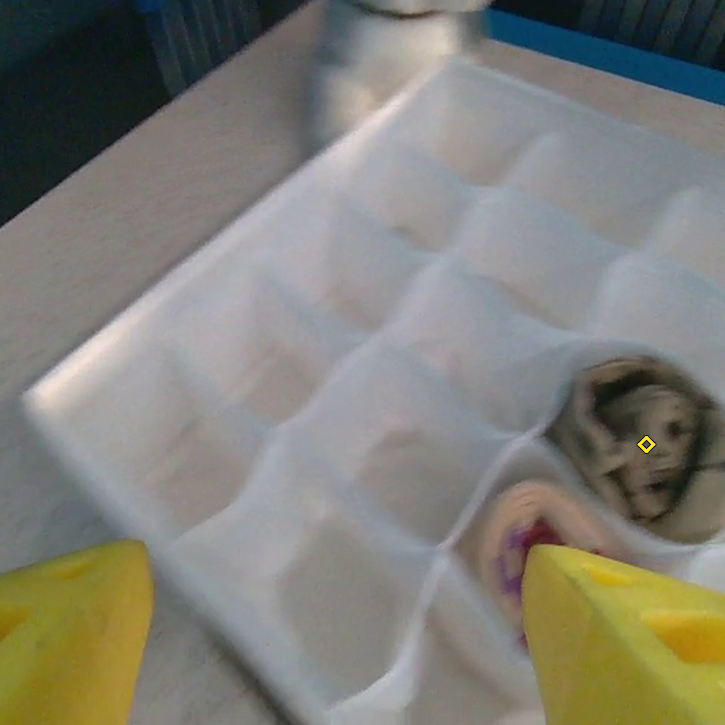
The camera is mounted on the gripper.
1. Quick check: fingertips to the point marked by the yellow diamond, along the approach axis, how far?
approximately 13.0 centimetres
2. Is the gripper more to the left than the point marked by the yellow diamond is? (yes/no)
yes
